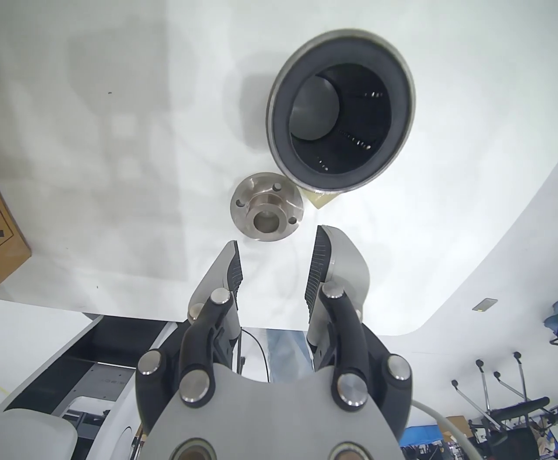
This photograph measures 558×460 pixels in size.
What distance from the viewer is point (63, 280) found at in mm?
217

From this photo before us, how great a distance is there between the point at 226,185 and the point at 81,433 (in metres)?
0.509

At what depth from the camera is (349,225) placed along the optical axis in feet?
0.592

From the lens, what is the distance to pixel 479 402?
2.151 meters

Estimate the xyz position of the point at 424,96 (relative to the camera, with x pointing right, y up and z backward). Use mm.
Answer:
(93, 85, -125)

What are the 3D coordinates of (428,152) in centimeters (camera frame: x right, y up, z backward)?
(10.8, 5.7, -14.5)

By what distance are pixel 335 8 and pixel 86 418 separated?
697mm

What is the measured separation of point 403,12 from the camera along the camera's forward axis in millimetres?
101

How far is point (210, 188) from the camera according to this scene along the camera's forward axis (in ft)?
0.526

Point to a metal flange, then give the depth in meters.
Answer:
(267,206), 0.147 meters

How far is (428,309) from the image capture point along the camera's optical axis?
0.247 metres

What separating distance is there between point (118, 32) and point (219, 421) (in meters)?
0.185

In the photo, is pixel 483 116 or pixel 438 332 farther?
pixel 438 332

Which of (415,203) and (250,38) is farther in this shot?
(415,203)

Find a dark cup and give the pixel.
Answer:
[342, 114]

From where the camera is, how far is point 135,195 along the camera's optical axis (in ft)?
0.531

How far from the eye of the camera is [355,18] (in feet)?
0.337

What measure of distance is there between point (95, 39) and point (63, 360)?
648 mm

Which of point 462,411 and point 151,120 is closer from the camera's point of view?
point 151,120
